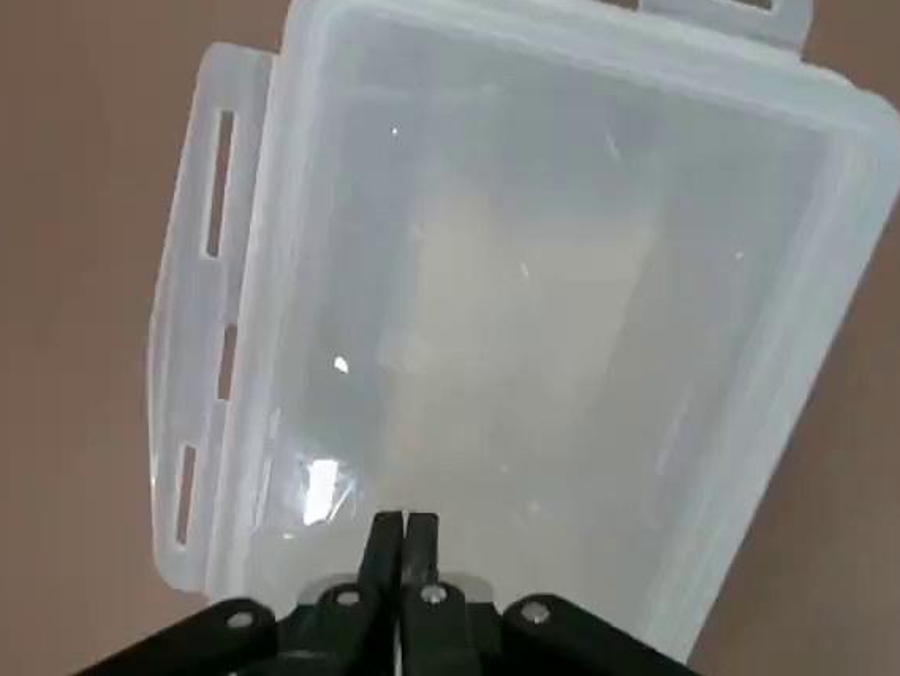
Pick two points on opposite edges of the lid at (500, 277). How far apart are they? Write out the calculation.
Physical size ≈ 28.2 cm
Edges: (168, 238), (841, 318)
Size in pixels = √((841 - 168)² + (318 - 238)²) = 678 px
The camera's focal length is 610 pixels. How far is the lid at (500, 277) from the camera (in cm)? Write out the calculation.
Depth = focal length · physical size / size in pixels = 610 · 28.2 / 678 = 25.4 cm
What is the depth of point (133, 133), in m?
0.261
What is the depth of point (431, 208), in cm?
24.0
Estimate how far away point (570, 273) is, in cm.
24.9
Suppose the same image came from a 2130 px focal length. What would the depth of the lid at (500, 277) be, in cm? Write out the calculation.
Depth = focal length · physical size / size in pixels = 2130 · 28.2 / 678 = 88.6 cm
